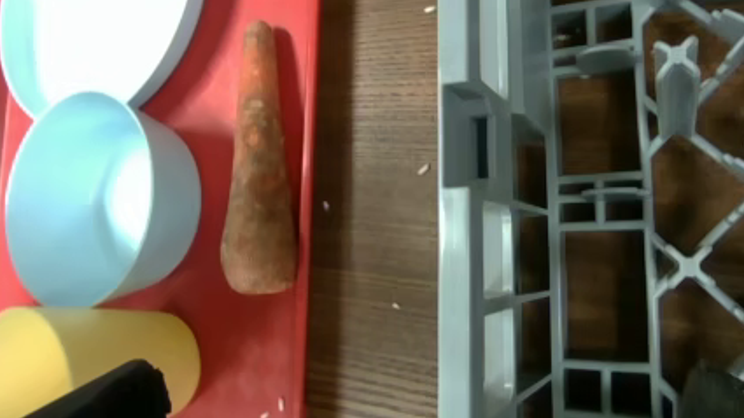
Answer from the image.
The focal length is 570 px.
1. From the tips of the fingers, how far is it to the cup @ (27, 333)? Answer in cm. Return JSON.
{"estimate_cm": 25.9}
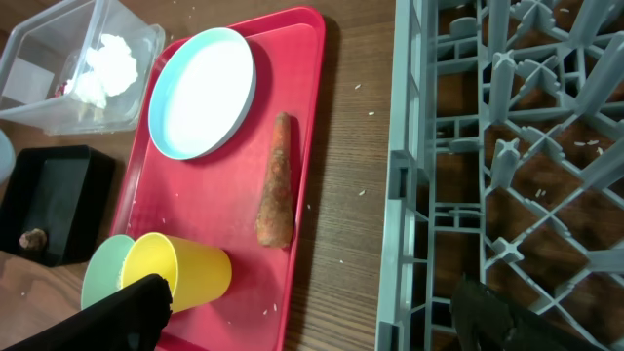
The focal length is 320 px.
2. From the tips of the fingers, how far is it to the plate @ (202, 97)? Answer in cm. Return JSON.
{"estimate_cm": 39.4}
